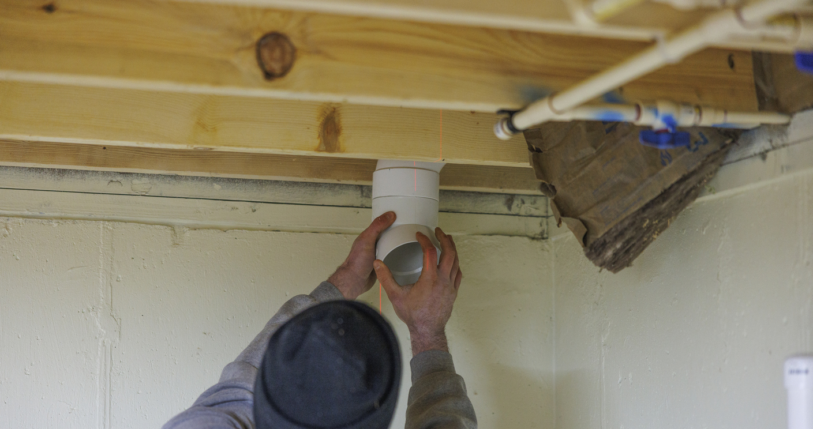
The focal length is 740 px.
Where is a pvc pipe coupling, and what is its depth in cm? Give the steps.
Location: (409, 213)
Edges: (403, 284), (408, 161)
Size in the image = √((408 - 403)² + (284 - 161)²) = 123 px
True size ≈ 20.5 cm
Distance = focal length · true size / size in the image = 740 · 20.5 / 123 = 123.3 cm
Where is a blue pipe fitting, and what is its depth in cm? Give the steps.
Location: (664, 139)
Edges: (638, 138), (691, 140)
Size in the image = √((691 - 638)² + (140 - 138)²) = 53 px
True size ≈ 6.0 cm
Distance = focal length · true size / size in the image = 740 · 6.0 / 53 = 83.8 cm
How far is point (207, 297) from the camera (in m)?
1.343
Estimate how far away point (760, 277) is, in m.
0.897
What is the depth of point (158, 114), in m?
1.046
